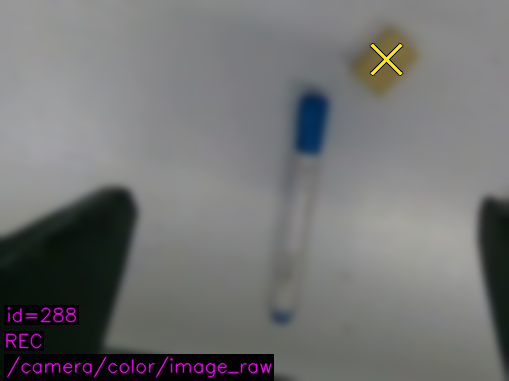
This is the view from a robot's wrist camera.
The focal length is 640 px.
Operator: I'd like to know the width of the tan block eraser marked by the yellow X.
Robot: 0.024 m
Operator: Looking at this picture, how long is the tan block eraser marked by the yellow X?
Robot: 0.033 m
